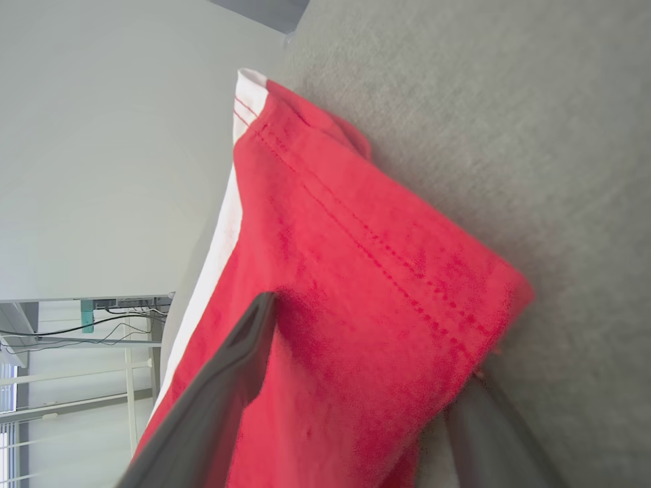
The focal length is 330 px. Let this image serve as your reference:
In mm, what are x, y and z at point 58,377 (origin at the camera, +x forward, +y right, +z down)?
(1887, -1496, 752)

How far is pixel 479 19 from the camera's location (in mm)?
98

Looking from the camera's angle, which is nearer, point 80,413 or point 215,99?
point 215,99

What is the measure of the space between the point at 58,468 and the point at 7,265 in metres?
1.72

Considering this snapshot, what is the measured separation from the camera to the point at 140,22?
0.38m

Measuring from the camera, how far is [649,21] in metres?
0.06

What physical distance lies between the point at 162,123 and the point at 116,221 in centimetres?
31.7

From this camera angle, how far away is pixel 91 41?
38.8cm

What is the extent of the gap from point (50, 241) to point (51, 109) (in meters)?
0.39

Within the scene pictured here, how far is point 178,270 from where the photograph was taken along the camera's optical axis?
101.2 centimetres

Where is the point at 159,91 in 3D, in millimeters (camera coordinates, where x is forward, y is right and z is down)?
(467, -231, -212)

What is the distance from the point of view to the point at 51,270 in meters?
0.82

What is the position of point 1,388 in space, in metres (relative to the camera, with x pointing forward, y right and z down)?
(1.763, -1.722, 0.767)

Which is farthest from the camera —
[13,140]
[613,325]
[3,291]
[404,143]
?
[3,291]

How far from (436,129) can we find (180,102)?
489 mm

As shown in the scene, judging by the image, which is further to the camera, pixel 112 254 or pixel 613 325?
pixel 112 254

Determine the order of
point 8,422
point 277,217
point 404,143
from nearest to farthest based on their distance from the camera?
point 404,143 → point 277,217 → point 8,422

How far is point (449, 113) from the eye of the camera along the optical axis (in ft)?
0.34

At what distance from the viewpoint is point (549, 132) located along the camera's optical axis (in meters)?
0.08

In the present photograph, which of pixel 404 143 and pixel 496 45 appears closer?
pixel 496 45

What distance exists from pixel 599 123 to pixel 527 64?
0.03 metres

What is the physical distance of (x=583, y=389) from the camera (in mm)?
66

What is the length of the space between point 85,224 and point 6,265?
0.779 ft
